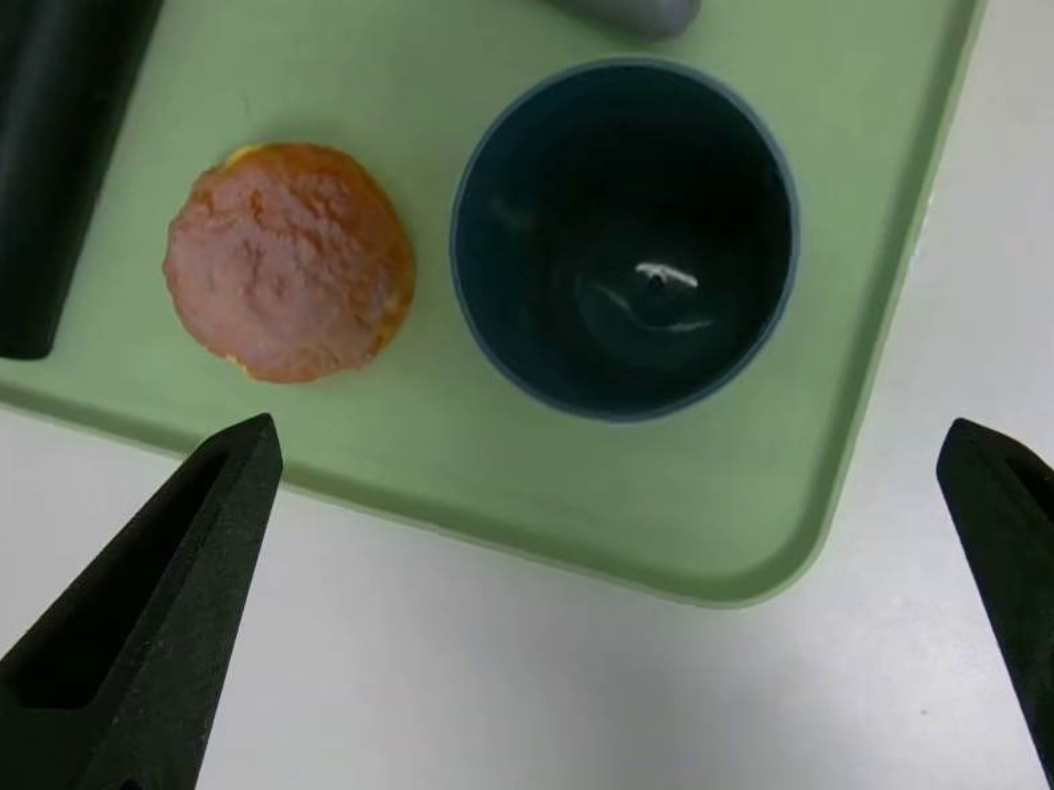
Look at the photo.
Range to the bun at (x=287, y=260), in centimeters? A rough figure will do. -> 24
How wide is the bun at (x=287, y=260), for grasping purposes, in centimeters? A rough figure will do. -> 7
